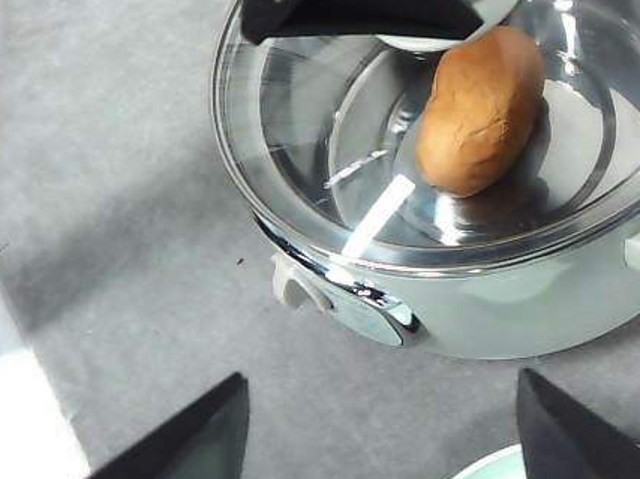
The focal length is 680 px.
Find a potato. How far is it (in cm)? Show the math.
Pixel: (481, 110)
Opposite edges: (455, 195), (508, 27)
Span in the image = √((508 − 455)² + (195 − 27)²) = 176 px
Physical span ≈ 8.9 cm
Depth = focal length × physical span / span in the image = 680 × 8.9 / 176 = 34.4 cm
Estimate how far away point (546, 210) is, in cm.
36.4
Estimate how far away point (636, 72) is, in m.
0.359
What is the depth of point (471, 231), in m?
0.372
